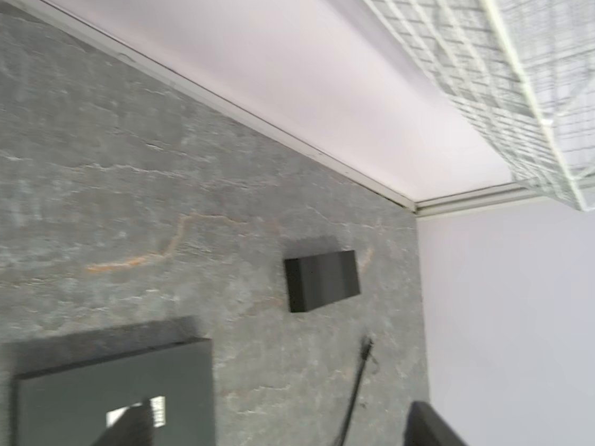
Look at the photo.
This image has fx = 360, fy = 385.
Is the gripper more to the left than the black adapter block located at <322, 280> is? yes
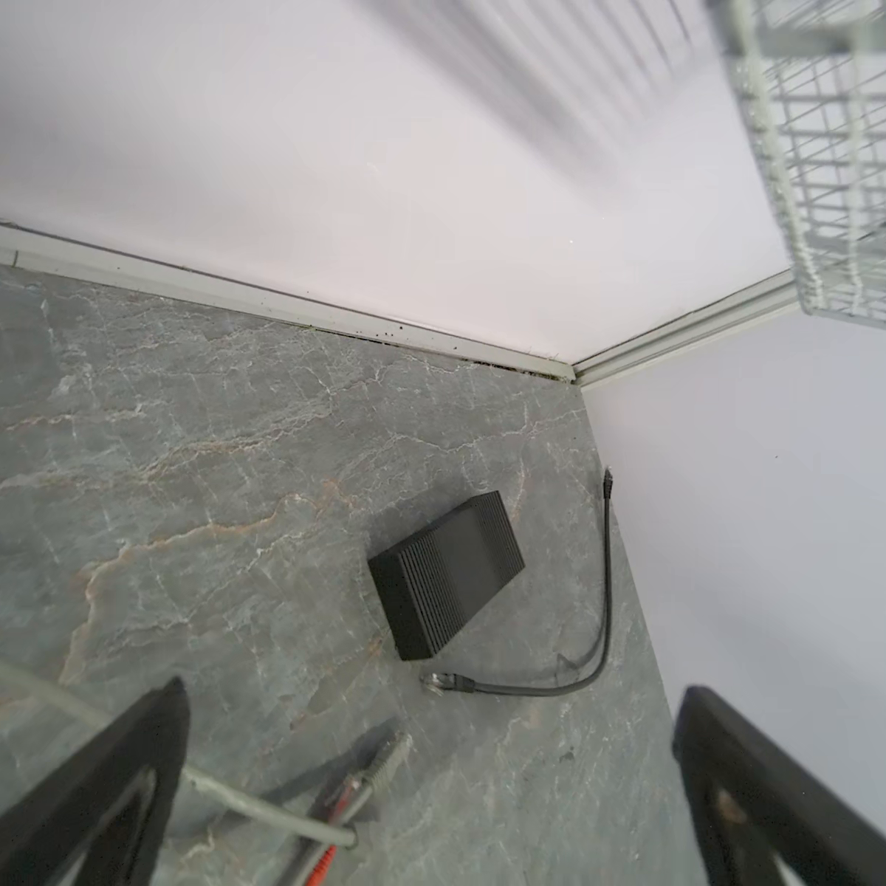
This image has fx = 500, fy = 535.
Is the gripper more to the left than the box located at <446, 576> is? yes
